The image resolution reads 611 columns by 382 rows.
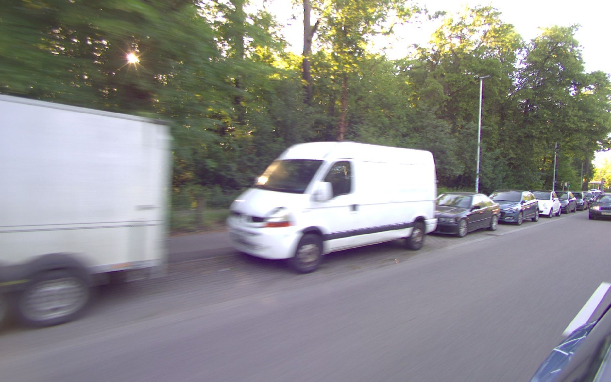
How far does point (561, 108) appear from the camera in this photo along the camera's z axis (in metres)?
28.8

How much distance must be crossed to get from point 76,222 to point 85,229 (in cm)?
12

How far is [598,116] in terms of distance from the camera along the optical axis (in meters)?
27.4

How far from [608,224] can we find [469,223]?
8.74m

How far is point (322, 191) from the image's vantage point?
22.6 feet

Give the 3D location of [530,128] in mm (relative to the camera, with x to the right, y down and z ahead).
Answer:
(20629, -5491, 29828)

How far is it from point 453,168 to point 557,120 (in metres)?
17.2

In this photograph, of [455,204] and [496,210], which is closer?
[455,204]

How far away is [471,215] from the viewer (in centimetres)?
1054

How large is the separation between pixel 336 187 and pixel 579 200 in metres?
25.6

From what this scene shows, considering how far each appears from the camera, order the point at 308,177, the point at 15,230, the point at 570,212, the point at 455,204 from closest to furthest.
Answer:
the point at 15,230, the point at 308,177, the point at 455,204, the point at 570,212

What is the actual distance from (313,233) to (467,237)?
6096 millimetres

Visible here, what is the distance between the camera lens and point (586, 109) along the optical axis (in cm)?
2829

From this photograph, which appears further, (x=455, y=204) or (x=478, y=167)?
(x=478, y=167)

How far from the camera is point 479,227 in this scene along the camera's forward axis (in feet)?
35.9

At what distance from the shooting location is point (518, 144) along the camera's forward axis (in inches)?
1336

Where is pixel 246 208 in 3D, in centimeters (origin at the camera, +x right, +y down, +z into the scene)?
(-111, 31, 606)

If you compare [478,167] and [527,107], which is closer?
[478,167]

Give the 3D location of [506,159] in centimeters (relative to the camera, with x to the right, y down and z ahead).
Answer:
(1814, -276, 2943)

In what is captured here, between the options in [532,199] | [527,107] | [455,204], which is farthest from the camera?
[527,107]

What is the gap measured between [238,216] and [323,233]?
164 cm

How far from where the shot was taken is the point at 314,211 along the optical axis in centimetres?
584

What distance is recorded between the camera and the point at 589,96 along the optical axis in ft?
100
